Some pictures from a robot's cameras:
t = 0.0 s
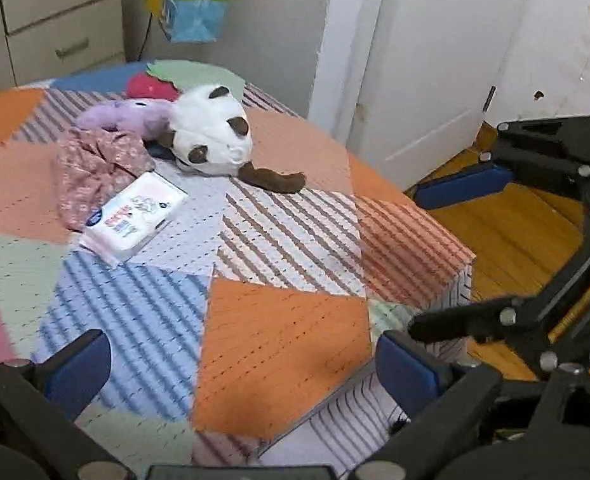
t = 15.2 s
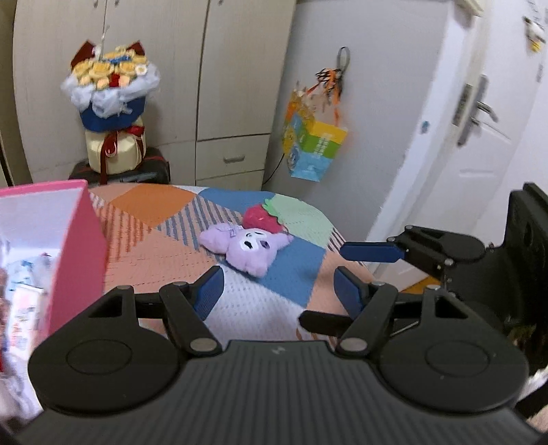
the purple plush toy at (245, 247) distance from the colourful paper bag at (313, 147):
48.0 cm
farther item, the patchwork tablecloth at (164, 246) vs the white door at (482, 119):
the white door
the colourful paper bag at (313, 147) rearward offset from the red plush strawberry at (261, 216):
33.9 cm
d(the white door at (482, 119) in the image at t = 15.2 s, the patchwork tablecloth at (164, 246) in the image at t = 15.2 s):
85.4 cm
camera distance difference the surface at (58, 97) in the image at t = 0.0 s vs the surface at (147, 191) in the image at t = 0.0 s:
12.0 cm
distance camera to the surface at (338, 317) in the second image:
14.8 cm
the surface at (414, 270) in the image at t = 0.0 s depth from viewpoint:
40.3 cm
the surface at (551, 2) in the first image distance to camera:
124.4 cm
